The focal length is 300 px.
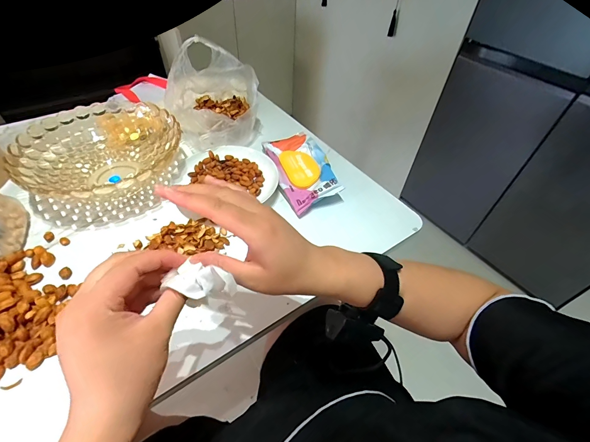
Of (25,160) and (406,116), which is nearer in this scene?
(25,160)

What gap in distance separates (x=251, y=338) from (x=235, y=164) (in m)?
0.364

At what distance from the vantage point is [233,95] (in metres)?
0.809

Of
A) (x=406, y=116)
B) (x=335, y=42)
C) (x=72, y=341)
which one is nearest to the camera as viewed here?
(x=72, y=341)

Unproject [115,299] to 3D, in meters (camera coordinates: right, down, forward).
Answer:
(-0.130, 0.057, 0.220)

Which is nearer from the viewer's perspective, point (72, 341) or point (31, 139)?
point (72, 341)

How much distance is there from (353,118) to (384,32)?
44.0cm

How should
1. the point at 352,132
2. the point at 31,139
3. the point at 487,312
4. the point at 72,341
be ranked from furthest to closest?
the point at 352,132 > the point at 31,139 > the point at 487,312 > the point at 72,341

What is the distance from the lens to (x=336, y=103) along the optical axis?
1708 mm

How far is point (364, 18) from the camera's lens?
1332mm

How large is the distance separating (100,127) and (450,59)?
1.112 meters

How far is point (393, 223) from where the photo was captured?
2.163 feet

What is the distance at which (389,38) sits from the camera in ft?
4.237

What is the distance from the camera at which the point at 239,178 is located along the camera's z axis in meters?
0.609

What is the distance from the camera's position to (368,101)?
1.496m

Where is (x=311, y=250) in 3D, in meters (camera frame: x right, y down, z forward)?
(0.017, 0.030, 0.308)

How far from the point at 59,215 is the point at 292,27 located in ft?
5.548

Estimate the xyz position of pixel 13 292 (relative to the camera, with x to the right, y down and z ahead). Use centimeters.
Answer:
(-40.0, 10.1, 43.0)

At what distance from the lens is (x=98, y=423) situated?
7.88 inches

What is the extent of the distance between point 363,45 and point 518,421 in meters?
1.507

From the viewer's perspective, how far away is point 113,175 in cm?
61.0

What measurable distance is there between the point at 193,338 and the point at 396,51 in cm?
134.8

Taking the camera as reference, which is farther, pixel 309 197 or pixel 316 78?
pixel 316 78
